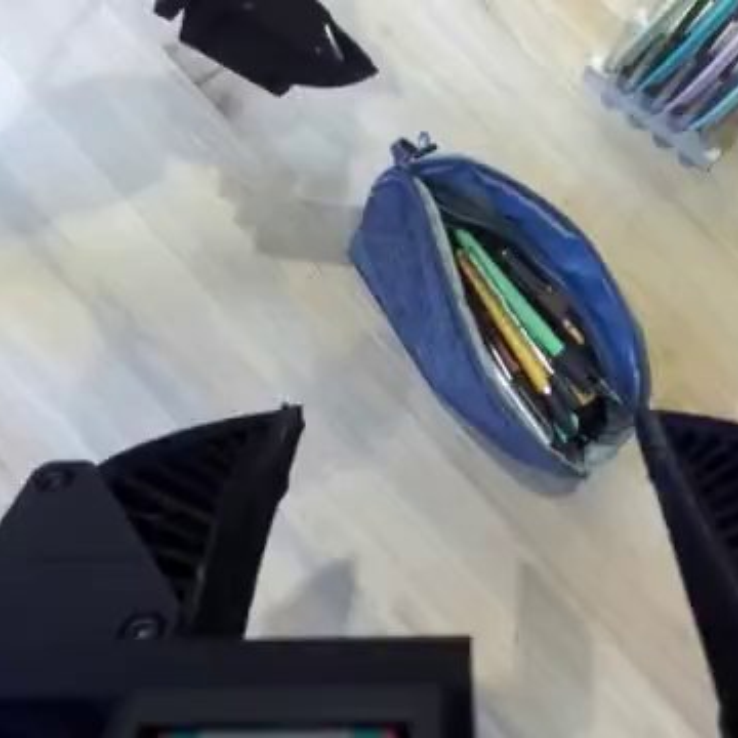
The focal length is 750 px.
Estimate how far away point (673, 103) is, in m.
0.557
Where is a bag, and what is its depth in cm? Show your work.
Location: (441, 195)
Edges: (424, 378), (575, 228)
Apparent size = √((575 - 424)² + (378 - 228)²) = 213 px
Physical size ≈ 13.8 cm
Distance = focal length × physical size / apparent size = 750 × 13.8 / 213 = 48.6 cm
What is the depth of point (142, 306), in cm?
49.1
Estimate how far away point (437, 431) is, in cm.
50.2
